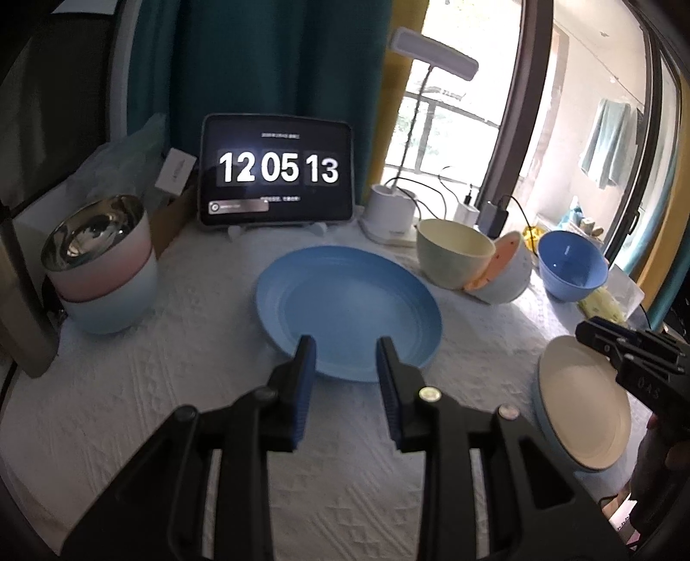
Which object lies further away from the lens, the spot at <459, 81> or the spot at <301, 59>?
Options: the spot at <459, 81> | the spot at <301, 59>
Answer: the spot at <459, 81>
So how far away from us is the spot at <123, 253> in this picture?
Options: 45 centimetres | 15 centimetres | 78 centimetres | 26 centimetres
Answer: 15 centimetres
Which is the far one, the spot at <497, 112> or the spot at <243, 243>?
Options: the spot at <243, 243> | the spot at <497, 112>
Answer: the spot at <497, 112>
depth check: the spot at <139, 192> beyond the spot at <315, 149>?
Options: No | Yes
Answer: No
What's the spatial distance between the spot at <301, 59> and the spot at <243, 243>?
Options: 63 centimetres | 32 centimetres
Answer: 32 centimetres
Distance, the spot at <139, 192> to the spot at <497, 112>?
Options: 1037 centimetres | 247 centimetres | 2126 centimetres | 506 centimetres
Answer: 247 centimetres
